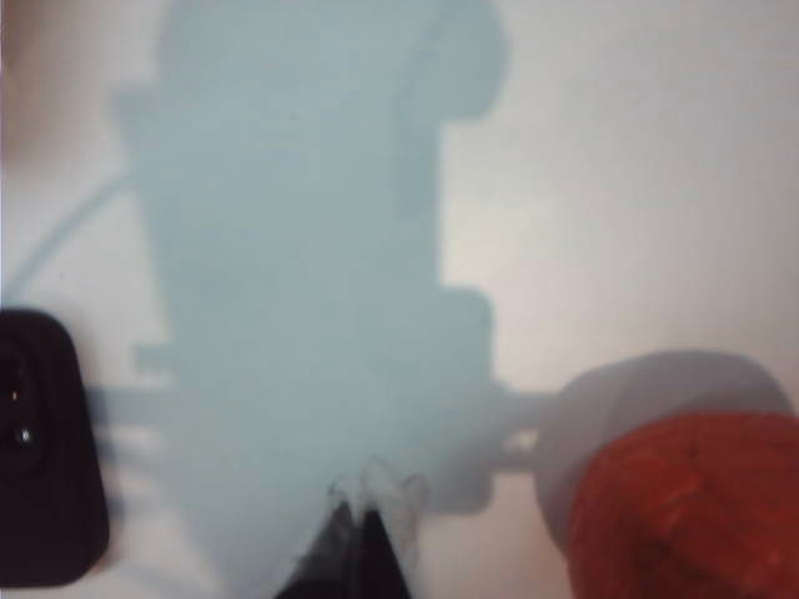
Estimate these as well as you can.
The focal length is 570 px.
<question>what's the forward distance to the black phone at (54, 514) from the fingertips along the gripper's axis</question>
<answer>Something like 0.042 m.</answer>
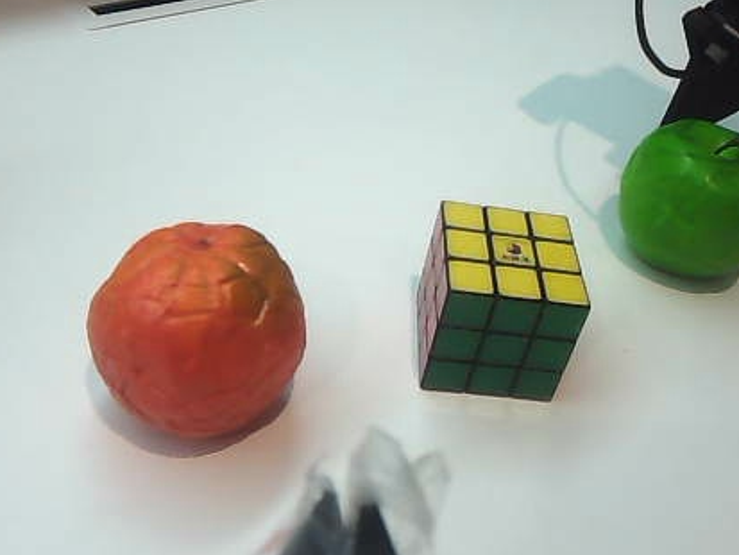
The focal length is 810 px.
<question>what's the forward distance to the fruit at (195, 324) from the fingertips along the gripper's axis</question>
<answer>Something like 0.144 m.</answer>
